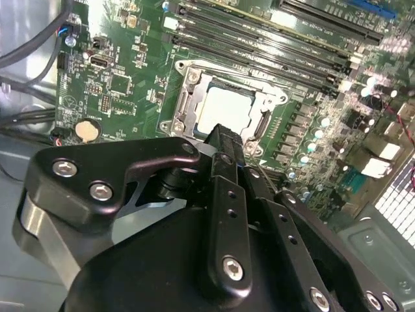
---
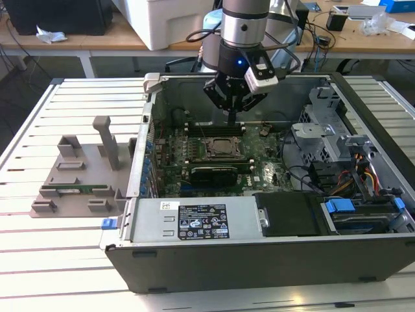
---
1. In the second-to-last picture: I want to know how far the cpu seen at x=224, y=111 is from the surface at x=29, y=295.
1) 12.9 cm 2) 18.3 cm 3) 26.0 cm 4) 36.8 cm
2
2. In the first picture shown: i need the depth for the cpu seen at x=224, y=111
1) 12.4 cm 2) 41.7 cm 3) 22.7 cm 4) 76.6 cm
3
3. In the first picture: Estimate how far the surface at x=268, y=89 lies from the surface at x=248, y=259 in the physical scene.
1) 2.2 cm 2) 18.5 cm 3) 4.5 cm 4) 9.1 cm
2
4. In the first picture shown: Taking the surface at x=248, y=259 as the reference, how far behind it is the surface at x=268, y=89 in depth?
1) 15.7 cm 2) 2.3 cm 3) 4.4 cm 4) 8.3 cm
1
